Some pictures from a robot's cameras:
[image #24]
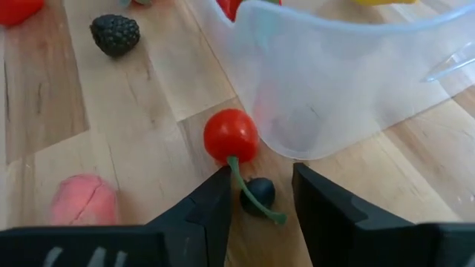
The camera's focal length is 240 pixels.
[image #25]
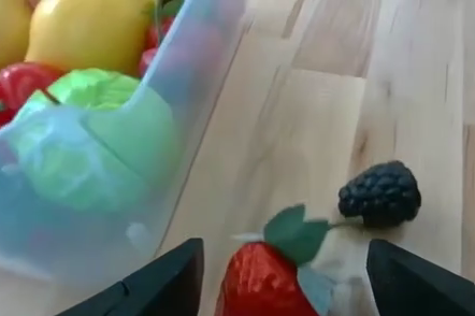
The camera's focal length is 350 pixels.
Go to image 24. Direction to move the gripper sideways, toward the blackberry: left.
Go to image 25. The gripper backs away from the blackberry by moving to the left.
